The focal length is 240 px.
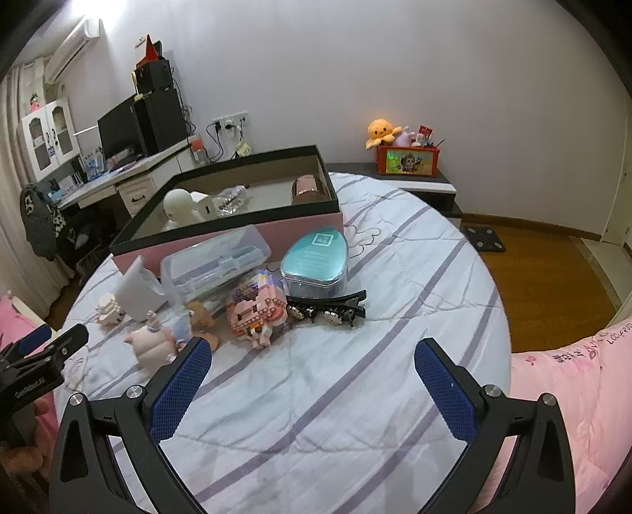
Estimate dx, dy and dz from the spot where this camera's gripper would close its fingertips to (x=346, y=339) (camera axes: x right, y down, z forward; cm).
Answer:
(2.5, 1.4, 4.5)

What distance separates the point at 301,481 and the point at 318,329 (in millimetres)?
113

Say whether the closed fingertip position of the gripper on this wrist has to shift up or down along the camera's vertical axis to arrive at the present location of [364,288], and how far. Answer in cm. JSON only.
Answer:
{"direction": "up", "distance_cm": 2.1}

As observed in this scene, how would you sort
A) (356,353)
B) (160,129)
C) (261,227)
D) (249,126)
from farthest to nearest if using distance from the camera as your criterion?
(249,126) → (160,129) → (261,227) → (356,353)

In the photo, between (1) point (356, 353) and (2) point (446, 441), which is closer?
(2) point (446, 441)

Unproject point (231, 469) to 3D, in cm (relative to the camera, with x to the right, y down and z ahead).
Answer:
(-5.0, 12.4, 10.8)

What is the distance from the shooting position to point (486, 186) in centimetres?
126.3

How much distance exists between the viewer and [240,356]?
17.5 centimetres

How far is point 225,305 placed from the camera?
0.204 metres

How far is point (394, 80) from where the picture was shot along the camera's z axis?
0.969 metres

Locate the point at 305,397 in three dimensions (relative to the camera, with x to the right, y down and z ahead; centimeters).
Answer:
(-0.4, 8.3, 14.5)

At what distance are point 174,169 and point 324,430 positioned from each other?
142.9 cm

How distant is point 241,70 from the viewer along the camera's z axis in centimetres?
100.2

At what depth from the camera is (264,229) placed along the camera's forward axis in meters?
0.229

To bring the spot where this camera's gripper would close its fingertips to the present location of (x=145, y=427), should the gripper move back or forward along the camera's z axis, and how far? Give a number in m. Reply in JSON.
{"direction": "back", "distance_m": 0.083}

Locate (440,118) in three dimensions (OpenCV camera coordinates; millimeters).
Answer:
(746, -882, 1062)

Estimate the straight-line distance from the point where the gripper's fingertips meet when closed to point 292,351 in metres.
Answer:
0.052

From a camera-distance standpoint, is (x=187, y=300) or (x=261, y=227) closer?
(x=187, y=300)

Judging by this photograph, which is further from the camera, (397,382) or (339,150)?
(339,150)

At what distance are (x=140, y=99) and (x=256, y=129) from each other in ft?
2.450

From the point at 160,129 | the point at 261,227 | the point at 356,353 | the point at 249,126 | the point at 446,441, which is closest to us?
the point at 446,441

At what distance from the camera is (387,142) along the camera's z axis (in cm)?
106.2

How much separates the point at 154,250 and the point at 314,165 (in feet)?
0.967

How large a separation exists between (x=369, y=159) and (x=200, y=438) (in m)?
1.488

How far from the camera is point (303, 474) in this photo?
0.106m

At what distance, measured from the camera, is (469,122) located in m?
1.020

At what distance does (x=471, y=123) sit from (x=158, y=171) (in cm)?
178.5
